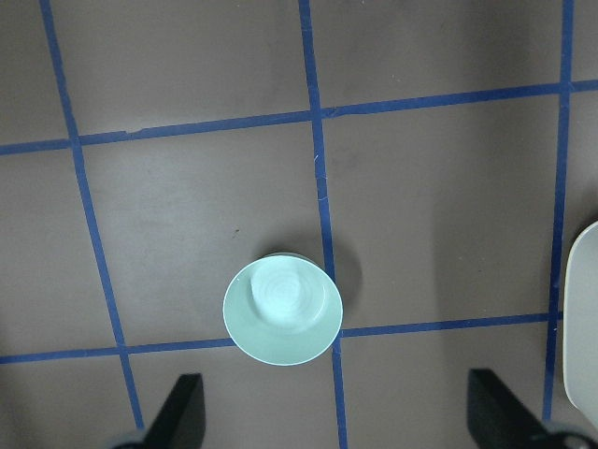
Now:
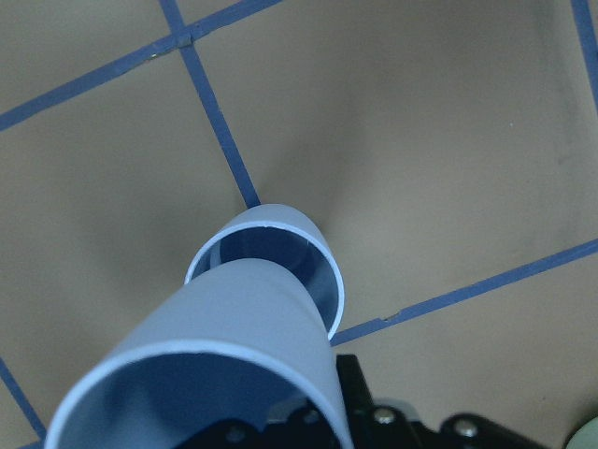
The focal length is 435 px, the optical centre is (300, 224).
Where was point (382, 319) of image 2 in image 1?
[126, 132]
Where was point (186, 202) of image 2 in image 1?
out of view
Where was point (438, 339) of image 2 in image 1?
[164, 159]
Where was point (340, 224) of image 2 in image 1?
[106, 48]
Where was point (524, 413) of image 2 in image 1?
[219, 238]
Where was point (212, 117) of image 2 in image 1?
out of view
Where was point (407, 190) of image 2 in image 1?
[157, 35]
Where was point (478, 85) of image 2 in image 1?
out of view
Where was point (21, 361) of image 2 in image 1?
out of view
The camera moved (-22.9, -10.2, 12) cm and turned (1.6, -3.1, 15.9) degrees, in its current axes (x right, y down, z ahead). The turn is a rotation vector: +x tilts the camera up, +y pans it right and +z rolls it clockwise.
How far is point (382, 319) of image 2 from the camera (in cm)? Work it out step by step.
Match in image 1: (126, 132)
Lens distortion: small
With the camera's turn undone = (126, 132) rotated by (-1.6, 3.1, -15.9) degrees = (137, 193)
Parallax in x = 137 - 382 = -245 px
Pixels from centre = 137 - 300 = -163 px
Depth = (focal length × move right - pixels from centre × move ahead) / parallax = (435 × (-22.9) - (-163) × 12) / (-245) = (-9961.5 - (-1956)) / (-245) = -8005.5 / (-245) = 32.7 cm
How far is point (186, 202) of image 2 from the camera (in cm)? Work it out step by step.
Match in image 1: out of view, so can't triangulate
Depth ≈ 30.7 cm
